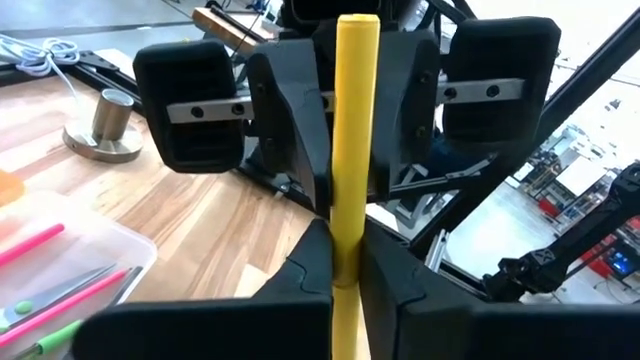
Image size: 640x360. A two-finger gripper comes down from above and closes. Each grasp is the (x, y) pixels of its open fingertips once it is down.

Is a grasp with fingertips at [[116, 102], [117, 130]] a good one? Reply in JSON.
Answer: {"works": true}

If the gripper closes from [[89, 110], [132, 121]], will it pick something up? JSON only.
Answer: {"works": true}

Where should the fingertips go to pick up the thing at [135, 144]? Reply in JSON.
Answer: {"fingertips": [[86, 108], [136, 124]]}

